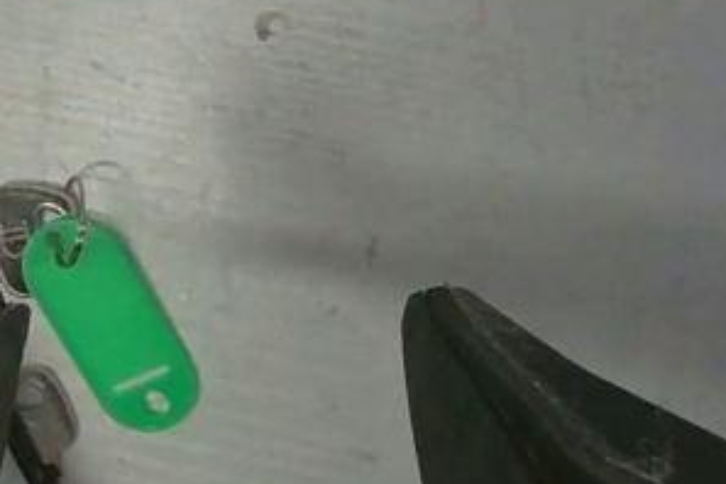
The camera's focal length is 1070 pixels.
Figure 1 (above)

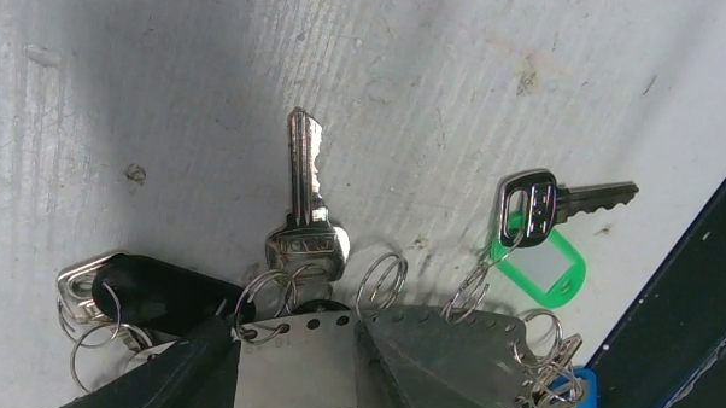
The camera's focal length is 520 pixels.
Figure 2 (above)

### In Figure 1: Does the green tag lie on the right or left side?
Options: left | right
left

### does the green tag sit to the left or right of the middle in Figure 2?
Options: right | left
right

